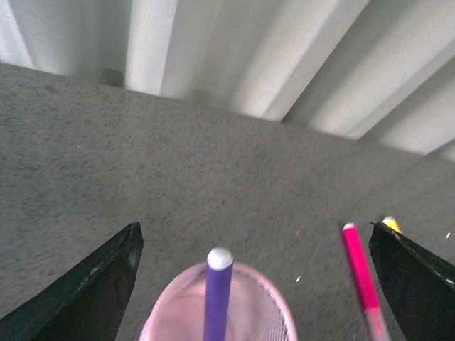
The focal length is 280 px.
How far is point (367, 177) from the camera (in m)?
0.448
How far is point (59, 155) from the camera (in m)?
0.288
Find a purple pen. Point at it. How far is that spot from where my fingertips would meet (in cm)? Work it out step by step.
Where the fingertips would meet: pixel (252, 234), depth: about 10.2 cm
Purple pen: pixel (220, 259), depth: about 15.8 cm
Forward = object depth - fingertip depth = 15.8 - 10.2 = 5.6 cm
Right of the fingertips: about -1.3 cm
Down from the fingertips: about 2.6 cm
Straight-line distance = sqrt(forward^2 + right^2 + down^2) = sqrt(5.6^2 + (-1.3)^2 + 2.6^2) = 6.3 cm
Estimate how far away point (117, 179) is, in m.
0.295
